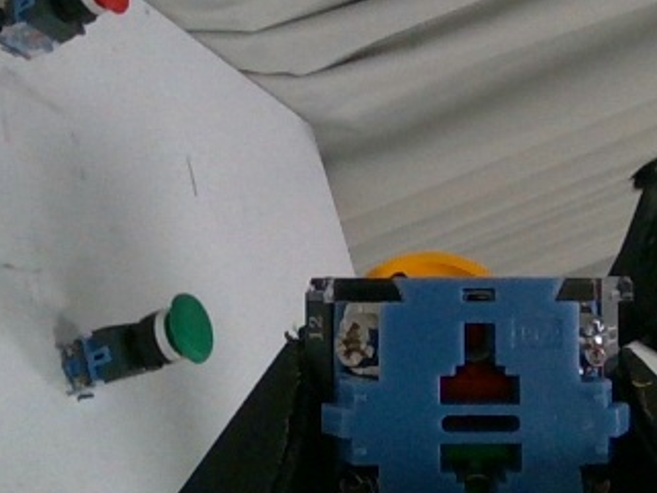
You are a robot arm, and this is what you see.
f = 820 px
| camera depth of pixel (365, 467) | 3.4 inches |
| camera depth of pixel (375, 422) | 3.3 inches |
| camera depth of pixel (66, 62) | 21.4 inches |
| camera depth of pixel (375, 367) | 3.4 inches |
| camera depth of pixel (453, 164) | 41.5 inches |
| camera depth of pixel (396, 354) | 3.3 inches |
